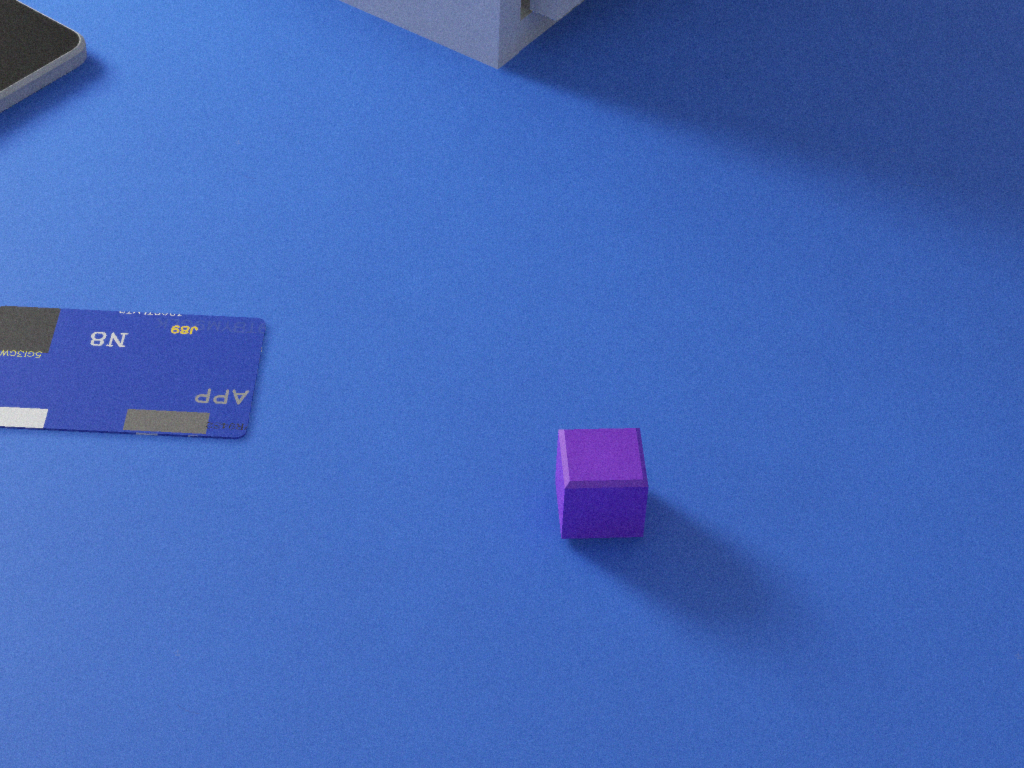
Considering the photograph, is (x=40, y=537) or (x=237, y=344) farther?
(x=237, y=344)

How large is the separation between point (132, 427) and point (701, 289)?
18.9 cm

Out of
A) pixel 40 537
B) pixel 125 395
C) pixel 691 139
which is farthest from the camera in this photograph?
pixel 691 139

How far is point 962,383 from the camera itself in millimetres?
671

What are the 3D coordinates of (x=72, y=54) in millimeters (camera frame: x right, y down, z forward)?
(-157, -118, 773)

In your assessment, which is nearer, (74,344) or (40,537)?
(40,537)

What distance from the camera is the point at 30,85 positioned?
76.2 centimetres

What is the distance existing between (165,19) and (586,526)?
0.985 feet

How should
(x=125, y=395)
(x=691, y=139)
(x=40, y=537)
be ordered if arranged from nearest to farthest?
1. (x=40, y=537)
2. (x=125, y=395)
3. (x=691, y=139)

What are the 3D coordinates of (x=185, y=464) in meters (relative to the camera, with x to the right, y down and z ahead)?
(-0.096, 0.024, 0.635)

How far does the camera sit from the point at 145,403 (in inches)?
25.66

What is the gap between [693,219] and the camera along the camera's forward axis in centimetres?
72.6

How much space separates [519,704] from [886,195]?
25.7 cm

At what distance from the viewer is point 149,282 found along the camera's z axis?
2.277ft

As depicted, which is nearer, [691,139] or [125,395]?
[125,395]

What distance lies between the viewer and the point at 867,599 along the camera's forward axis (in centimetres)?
60.4

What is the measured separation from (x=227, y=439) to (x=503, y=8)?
21.4 centimetres

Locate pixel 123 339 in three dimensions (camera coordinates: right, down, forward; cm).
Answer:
(-12.1, -1.4, 67.2)

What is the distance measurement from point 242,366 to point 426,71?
169mm

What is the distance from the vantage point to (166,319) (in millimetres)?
680

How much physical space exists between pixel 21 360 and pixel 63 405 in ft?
0.083

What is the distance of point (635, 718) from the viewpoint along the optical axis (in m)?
0.571

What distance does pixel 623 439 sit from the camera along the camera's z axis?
0.614 m
